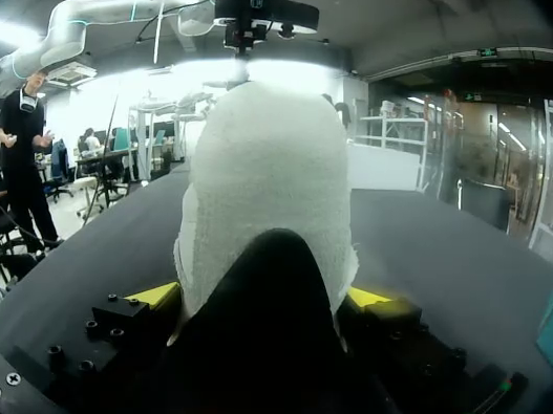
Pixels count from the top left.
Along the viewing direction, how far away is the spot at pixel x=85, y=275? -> Roughly 5.0 inches.
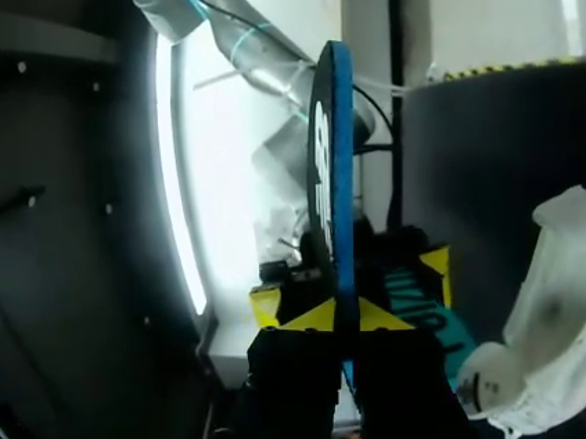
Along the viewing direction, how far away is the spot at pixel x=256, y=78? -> Roughly 15.6 inches.
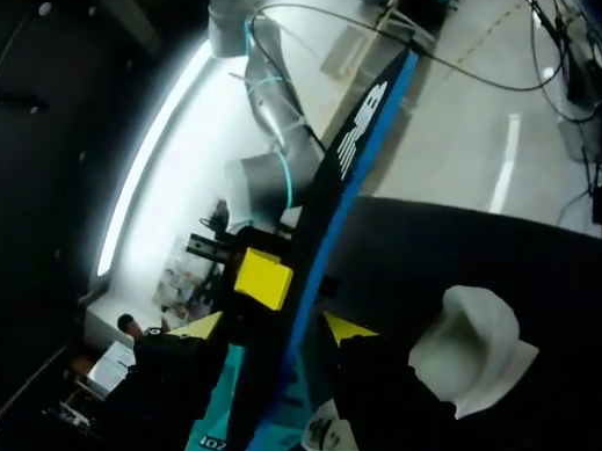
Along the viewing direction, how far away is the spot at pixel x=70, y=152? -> Roughly 68.8 inches.
